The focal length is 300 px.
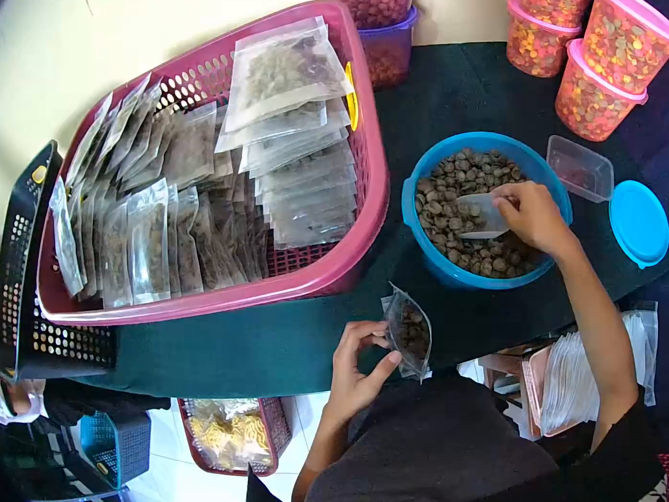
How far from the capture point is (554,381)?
1.478 feet

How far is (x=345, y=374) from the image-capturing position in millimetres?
298

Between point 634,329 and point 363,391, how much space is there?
63.6cm

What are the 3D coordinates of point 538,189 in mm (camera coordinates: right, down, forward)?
(216, -65, 254)

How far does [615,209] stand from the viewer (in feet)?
1.257

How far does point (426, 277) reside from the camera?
546 mm

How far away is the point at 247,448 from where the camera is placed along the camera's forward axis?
2.919 ft

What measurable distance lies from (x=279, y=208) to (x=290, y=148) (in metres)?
0.117

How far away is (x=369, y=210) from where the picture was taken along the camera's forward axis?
19.5 cm

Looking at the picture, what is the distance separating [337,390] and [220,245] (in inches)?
10.67

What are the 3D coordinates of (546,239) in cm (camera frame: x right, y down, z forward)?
(20.9, -0.9, 23.8)

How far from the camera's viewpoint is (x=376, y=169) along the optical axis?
202 millimetres

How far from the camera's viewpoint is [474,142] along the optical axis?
1.135ft

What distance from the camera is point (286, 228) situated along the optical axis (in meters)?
0.466

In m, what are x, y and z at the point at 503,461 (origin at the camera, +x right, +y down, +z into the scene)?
(0.175, 0.247, 0.230)
